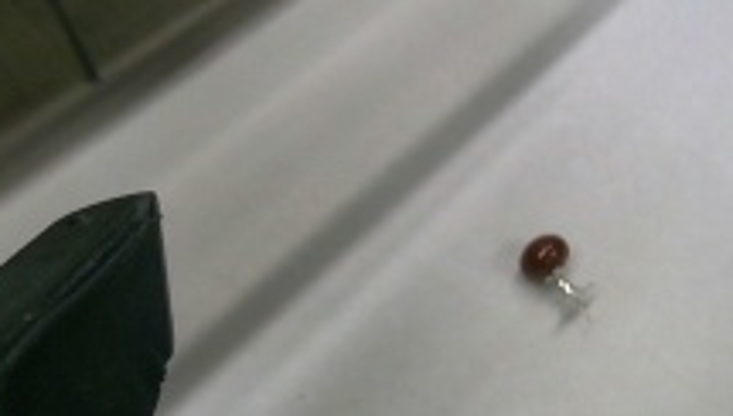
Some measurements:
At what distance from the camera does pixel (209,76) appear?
Relative to the camera, pixel (209,76) sits at a depth of 19.4cm.
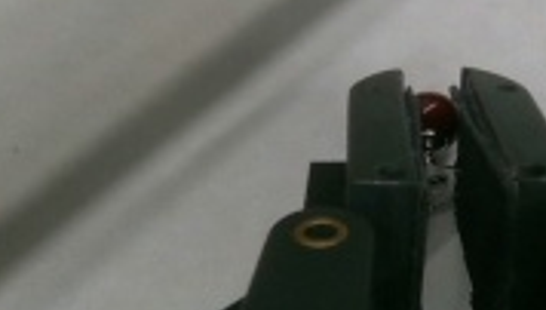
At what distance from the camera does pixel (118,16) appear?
Relative to the camera, pixel (118,16) sits at a depth of 12.7cm.
